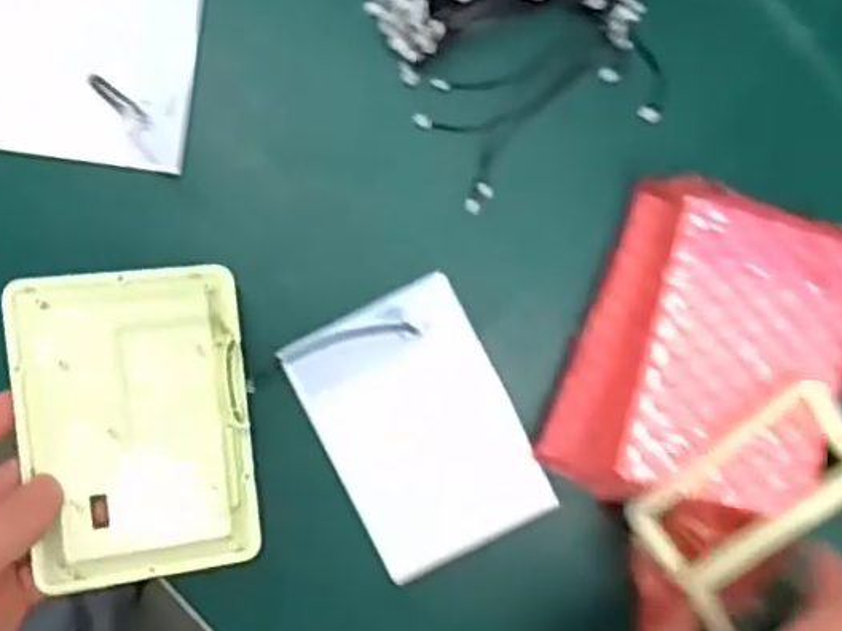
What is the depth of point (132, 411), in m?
0.410
